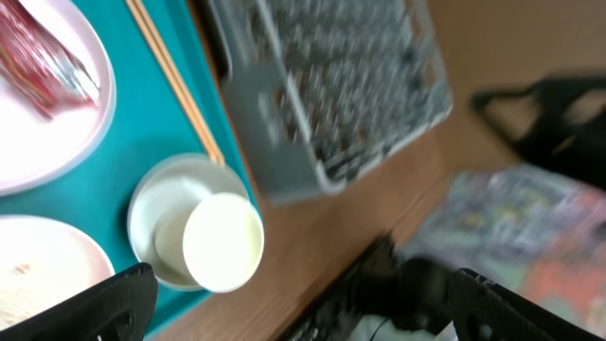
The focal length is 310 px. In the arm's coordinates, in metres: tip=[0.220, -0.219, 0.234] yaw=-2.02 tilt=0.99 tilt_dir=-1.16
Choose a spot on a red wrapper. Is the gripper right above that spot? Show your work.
Red wrapper: at (43, 70)
Going straight down, the gripper lands at: (104, 254)
Offset right in the image ≈ -0.064 m
Offset up in the image ≈ 0.142 m
Image right, in the arm's axes = (cos(yaw), sin(yaw)) = (cos(-2.02), sin(-2.02)) = (-0.434, -0.901)
Image up, in the arm's axes = (-sin(yaw), cos(yaw)) = (0.901, -0.434)
Move = offset right · image right + offset up · image up = -0.064 · (-0.434, -0.901) + 0.142 · (0.901, -0.434) = (0.156, -0.004) m
New position = tip + move = (0.220, -0.219) + (0.156, -0.004) = (0.376, -0.223) m
Distance to move = √(0.156² + (-0.004)²) = 0.156 m
Lined up (within 0.02 m)? 0.156 ≥ 0.02, so no
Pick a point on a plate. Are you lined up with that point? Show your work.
Plate: at (44, 147)
Going straight down, the gripper lands at: (104, 254)
Offset right in the image ≈ -0.053 m
Offset up in the image ≈ 0.083 m
Image right, in the arm's axes = (cos(yaw), sin(yaw)) = (cos(-2.02), sin(-2.02)) = (-0.434, -0.901)
Image up, in the arm's axes = (-sin(yaw), cos(yaw)) = (0.901, -0.434)
Move = offset right · image right + offset up · image up = -0.053 · (-0.434, -0.901) + 0.083 · (0.901, -0.434) = (0.098, 0.012) m
New position = tip + move = (0.220, -0.219) + (0.098, 0.012) = (0.318, -0.207) m
Distance to move = √(0.098² + 0.012²) = 0.099 m
Lined up (within 0.02 m)? 0.099 ≥ 0.02, so no
